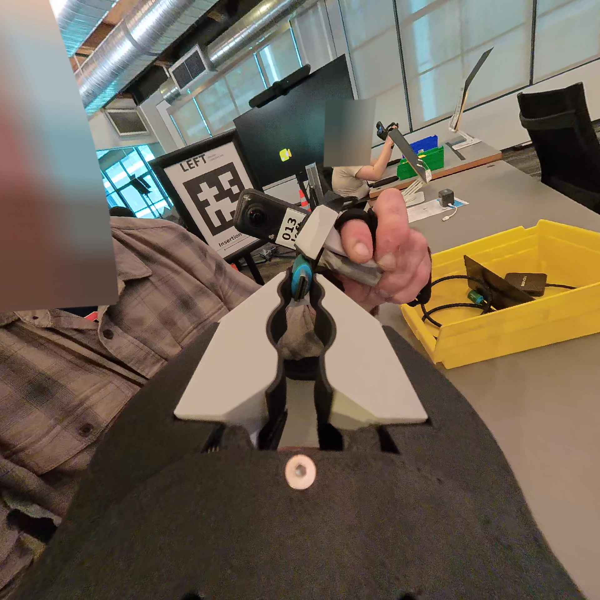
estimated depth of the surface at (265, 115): 344 centimetres.
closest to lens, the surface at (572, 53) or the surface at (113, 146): The surface at (572, 53).
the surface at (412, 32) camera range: 360 centimetres.
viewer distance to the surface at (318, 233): 14 centimetres.
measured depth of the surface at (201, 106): 491 centimetres.
